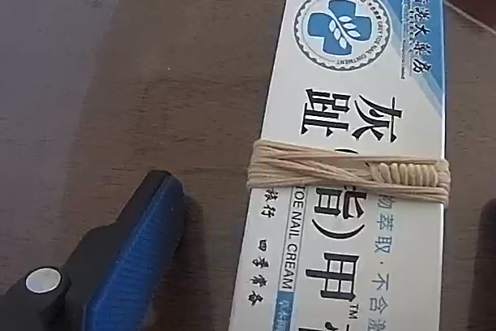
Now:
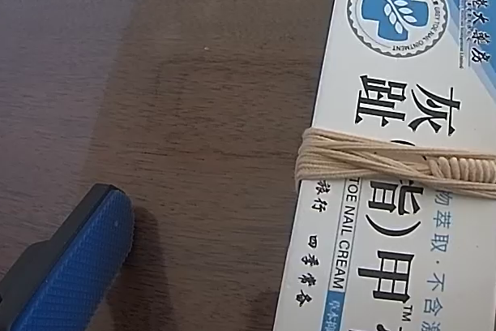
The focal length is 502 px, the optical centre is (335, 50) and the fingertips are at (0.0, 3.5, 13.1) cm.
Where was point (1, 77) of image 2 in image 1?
out of view
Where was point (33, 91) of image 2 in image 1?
[10, 114]
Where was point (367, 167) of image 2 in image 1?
[312, 175]
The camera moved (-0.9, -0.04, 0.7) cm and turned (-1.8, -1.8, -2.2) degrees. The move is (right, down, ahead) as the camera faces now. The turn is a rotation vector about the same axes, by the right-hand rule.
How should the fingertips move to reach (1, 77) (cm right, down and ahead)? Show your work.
Match in image 1: out of view, so can't triangulate
Depth: about 13.9 cm
Right of the camera: about -11.0 cm
Down from the camera: about 0.9 cm
From the fingertips = (right, down, depth) - fingertips = (-11.0, 0.9, 13.9) - (0.0, 3.5, 13.1) = (-11.0, -2.6, 0.8) cm
Between the fingers? no
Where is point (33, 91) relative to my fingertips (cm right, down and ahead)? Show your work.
Match in image 1: (10, 114)
Lens distortion: too large to triangulate
Depth: about 13.7 cm
Right of the camera: about -9.5 cm
Down from the camera: about 1.3 cm
From the fingertips = (right, down, depth) - fingertips = (-9.5, 1.3, 13.7) - (0.0, 3.5, 13.1) = (-9.5, -2.2, 0.6) cm
Between the fingers? no
